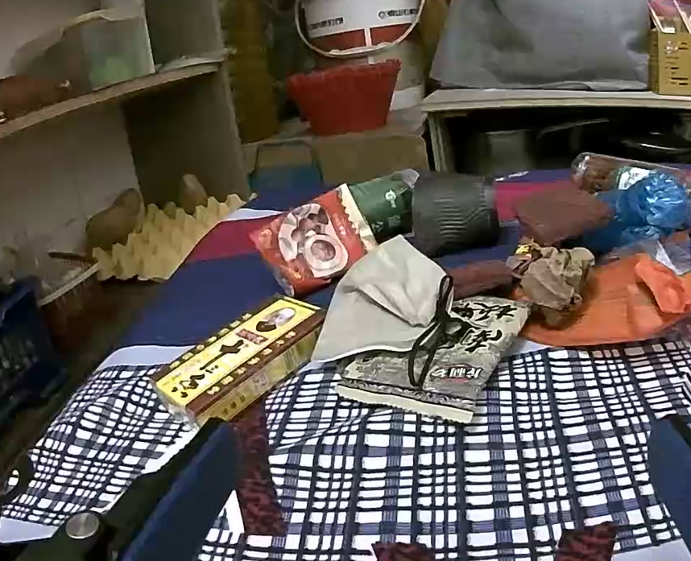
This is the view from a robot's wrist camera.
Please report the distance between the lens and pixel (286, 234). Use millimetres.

About 426 mm

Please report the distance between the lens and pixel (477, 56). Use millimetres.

About 1007 mm

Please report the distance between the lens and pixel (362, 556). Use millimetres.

About 189 mm

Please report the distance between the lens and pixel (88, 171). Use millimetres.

About 856 mm

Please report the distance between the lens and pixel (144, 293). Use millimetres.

About 702 mm

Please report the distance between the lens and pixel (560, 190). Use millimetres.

About 390 mm

